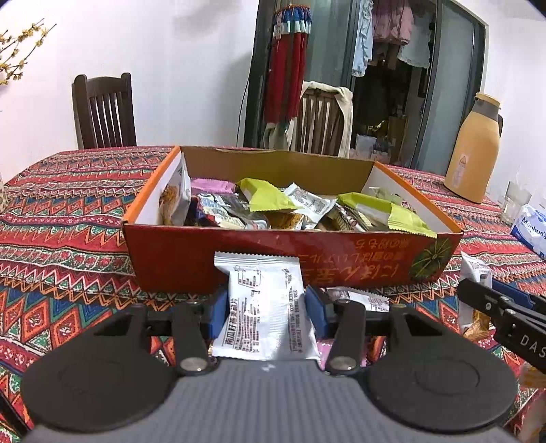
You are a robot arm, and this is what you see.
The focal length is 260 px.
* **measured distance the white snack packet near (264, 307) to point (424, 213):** 25.1 cm
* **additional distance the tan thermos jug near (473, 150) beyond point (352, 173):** 9.3 cm
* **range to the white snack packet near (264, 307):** 14.8 cm
